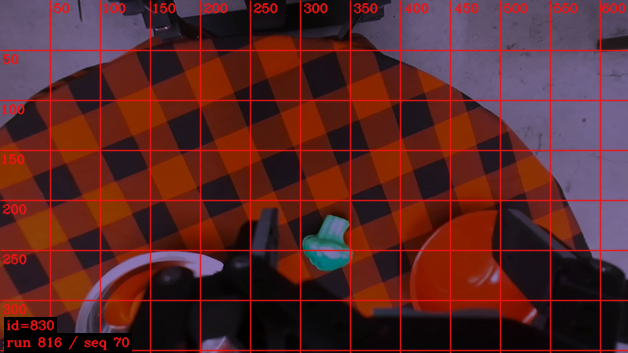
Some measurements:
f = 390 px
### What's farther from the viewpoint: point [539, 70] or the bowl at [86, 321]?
Point [539, 70].

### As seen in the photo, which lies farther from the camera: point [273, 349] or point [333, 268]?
Point [333, 268].

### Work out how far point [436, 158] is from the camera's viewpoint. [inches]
18.3 in.

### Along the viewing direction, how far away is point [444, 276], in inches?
18.3 in.

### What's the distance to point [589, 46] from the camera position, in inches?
43.5 in.

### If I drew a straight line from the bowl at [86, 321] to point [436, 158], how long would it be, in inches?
16.8 in.

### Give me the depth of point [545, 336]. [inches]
3.1 in.

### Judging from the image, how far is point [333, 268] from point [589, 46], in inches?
43.5 in.

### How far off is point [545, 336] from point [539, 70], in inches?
48.5 in.

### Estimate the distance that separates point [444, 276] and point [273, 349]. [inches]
16.1 in.

